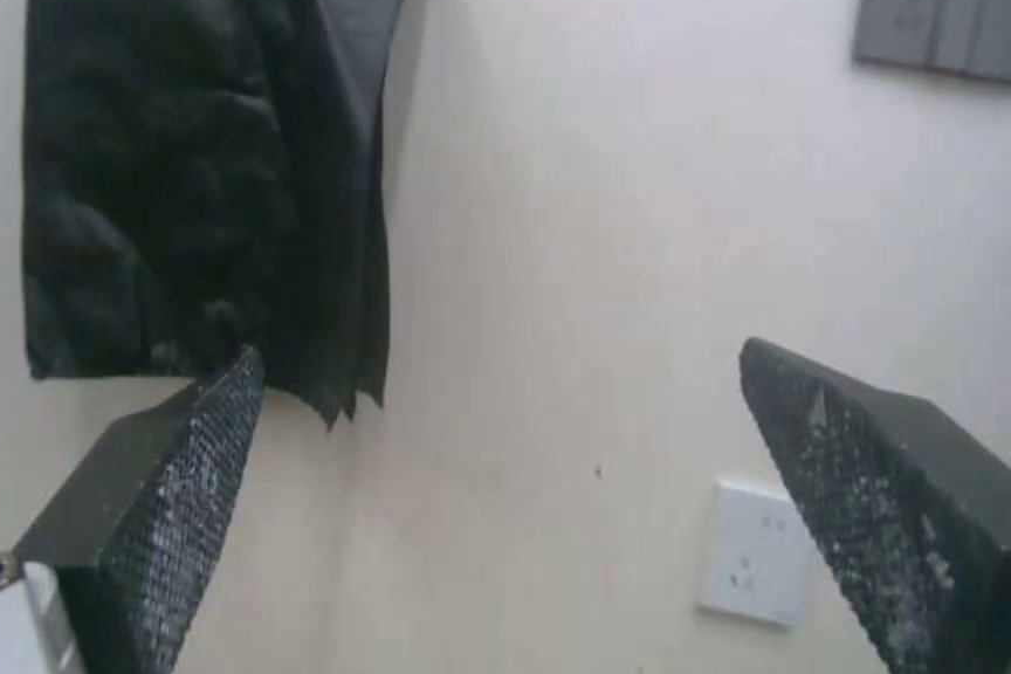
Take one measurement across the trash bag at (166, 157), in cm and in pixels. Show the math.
True size ≈ 25.2 cm
Edge pixels: (23, 146), (380, 175)
Size in pixels = sqrt((380 - 23)^2 + (175 - 146)^2) = 358 px
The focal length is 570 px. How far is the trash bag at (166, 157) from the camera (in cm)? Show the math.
Distance from the camera = focal length * true size / size in pixels = 570 * 25.2 / 358 = 40.1 cm
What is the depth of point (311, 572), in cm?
53.5
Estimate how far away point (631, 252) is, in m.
0.468
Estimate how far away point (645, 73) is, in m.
0.445
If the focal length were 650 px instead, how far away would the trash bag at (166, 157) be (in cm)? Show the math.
Distance from the camera = focal length * true size / size in pixels = 650 * 25.2 / 358 = 45.8 cm
